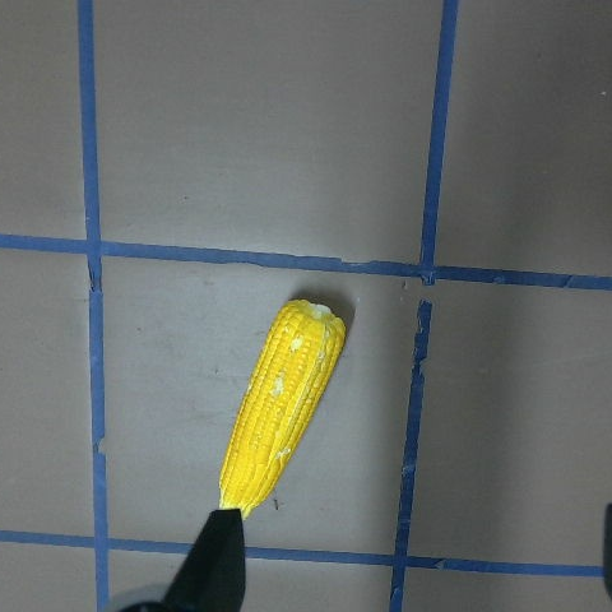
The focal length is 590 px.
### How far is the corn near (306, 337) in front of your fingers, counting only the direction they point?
0.233 m.

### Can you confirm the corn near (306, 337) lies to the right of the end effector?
No.

